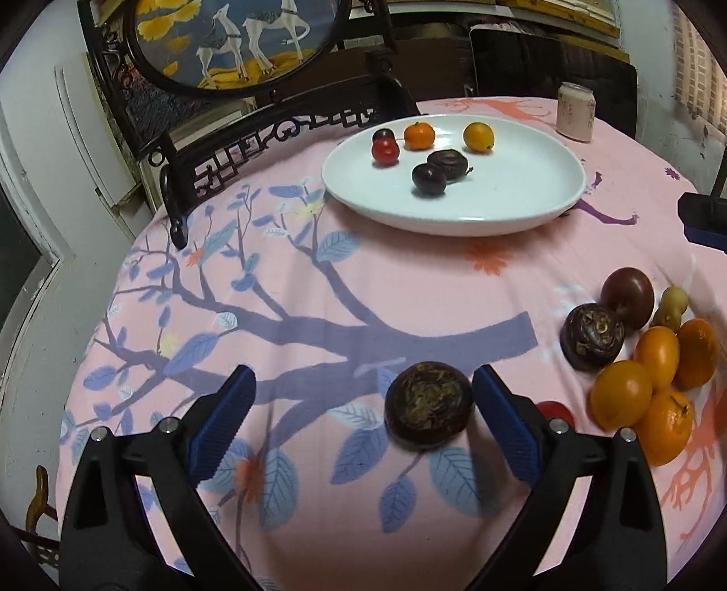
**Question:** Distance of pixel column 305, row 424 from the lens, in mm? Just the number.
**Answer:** 132

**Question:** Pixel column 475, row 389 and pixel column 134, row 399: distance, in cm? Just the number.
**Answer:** 24.1

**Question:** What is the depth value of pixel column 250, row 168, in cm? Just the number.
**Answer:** 34.8

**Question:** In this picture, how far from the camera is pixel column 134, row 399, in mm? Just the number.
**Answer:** 159

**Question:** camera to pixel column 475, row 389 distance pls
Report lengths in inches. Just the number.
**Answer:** 4.3

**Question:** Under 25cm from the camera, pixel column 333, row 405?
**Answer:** Yes

